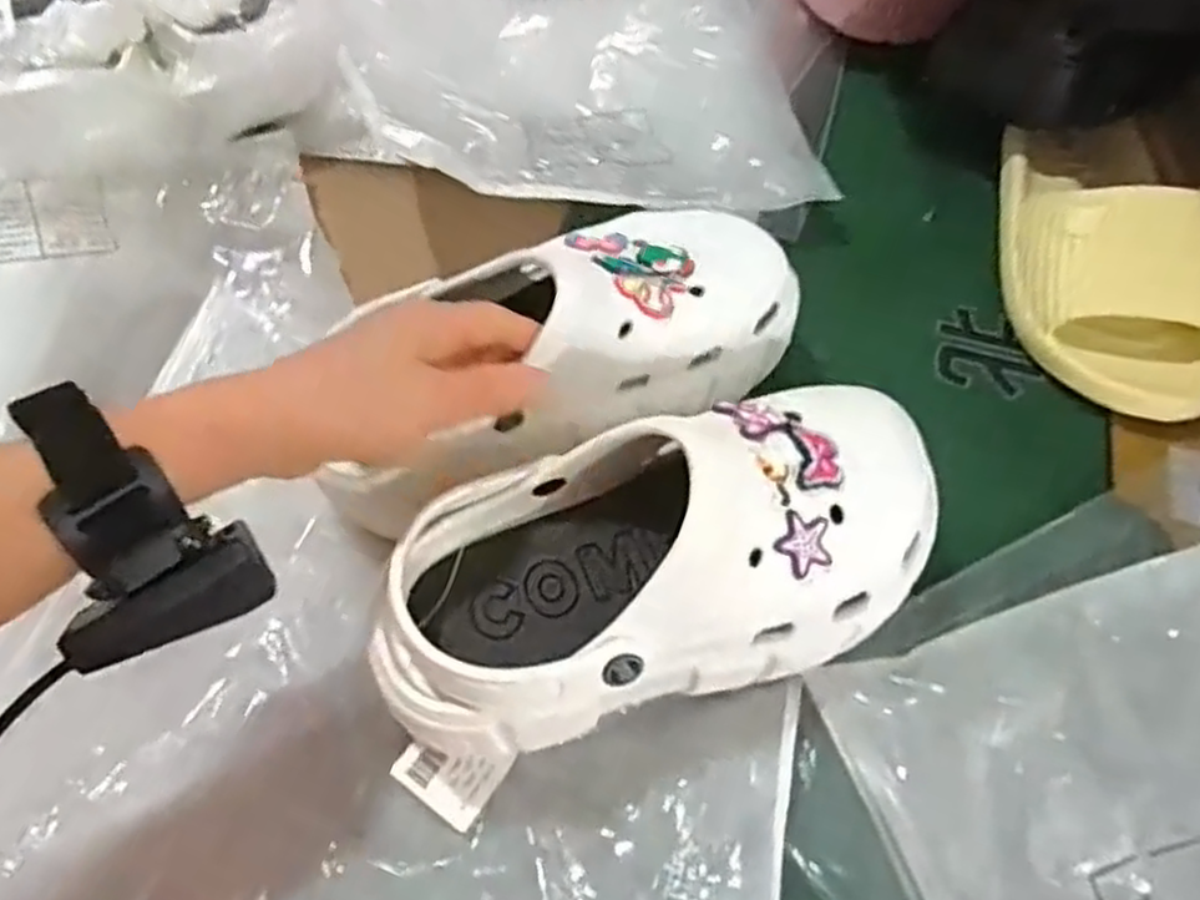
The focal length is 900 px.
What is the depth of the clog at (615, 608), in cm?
36.9
